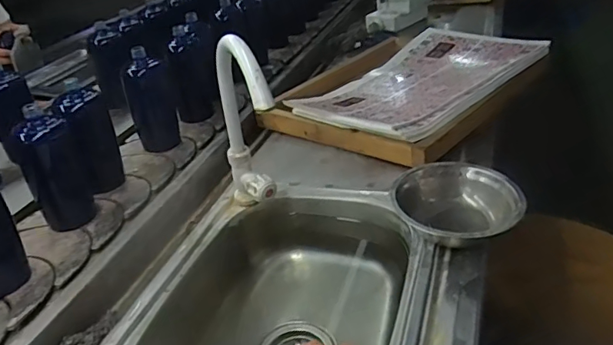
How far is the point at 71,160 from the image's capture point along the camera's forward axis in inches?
29.68

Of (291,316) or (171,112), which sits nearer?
(291,316)

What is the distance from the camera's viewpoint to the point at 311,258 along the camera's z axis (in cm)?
80.6

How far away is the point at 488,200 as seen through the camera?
0.698 metres

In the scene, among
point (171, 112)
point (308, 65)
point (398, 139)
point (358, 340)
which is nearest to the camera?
point (358, 340)

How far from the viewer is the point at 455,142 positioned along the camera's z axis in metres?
0.869

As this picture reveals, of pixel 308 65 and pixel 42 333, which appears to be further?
pixel 308 65

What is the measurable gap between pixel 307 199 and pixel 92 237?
32.9 centimetres

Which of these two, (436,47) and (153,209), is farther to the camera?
(436,47)

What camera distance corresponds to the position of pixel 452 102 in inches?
35.99

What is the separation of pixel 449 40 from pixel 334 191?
601 mm

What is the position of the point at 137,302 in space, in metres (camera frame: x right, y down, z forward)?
(-0.222, 0.170, 0.664)

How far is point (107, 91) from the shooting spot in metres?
1.161

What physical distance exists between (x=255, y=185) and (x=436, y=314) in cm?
32.5

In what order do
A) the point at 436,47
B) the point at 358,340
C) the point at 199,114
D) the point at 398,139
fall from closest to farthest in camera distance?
the point at 358,340 → the point at 398,139 → the point at 199,114 → the point at 436,47

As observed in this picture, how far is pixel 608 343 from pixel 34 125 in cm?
99.5

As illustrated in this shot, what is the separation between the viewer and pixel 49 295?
639 mm

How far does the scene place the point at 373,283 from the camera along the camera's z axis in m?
0.772

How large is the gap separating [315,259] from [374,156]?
0.209 metres

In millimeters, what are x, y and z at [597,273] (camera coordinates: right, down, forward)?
(514, 179, 932)

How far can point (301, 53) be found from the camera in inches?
54.37

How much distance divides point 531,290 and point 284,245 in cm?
51.2

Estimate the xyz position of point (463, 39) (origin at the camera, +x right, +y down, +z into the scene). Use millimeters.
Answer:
(361, -306, 1201)
